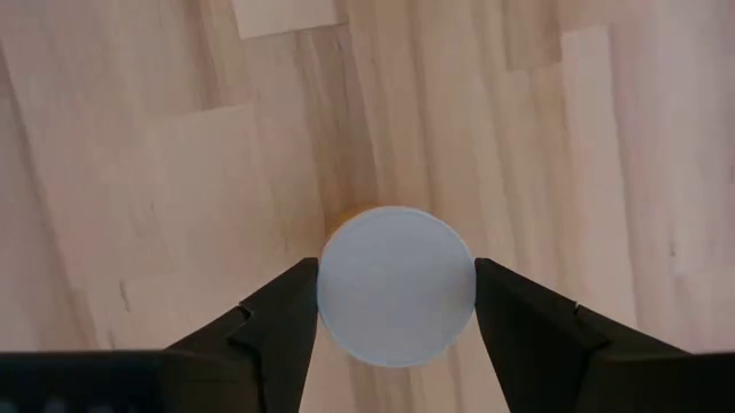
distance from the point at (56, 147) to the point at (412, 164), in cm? 15.2 cm.
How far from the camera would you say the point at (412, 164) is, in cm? 16.7 cm.
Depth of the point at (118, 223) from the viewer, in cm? 16.0 cm.
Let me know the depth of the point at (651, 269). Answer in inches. 7.2 in.
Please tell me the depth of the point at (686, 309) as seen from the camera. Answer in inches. 7.3 in.
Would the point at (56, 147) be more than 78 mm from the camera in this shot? Yes.
